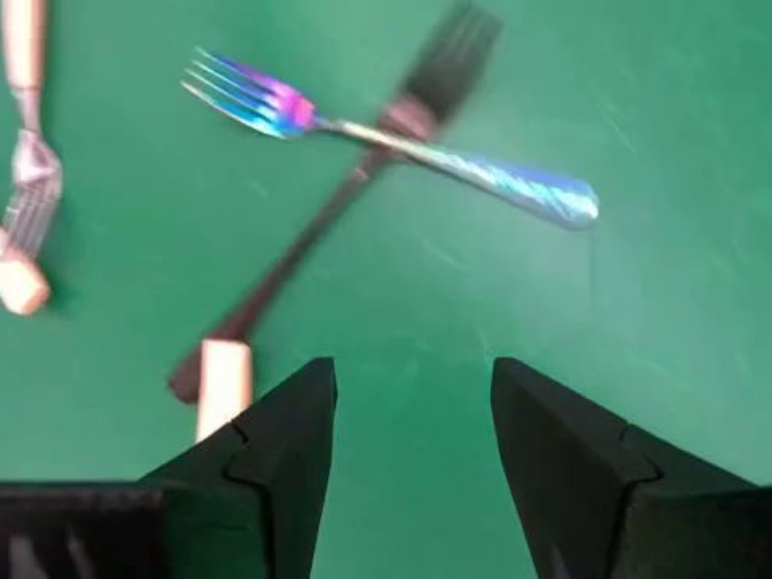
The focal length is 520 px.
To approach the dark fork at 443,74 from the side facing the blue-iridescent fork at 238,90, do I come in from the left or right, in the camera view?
left

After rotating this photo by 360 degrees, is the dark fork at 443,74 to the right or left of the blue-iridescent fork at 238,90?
right

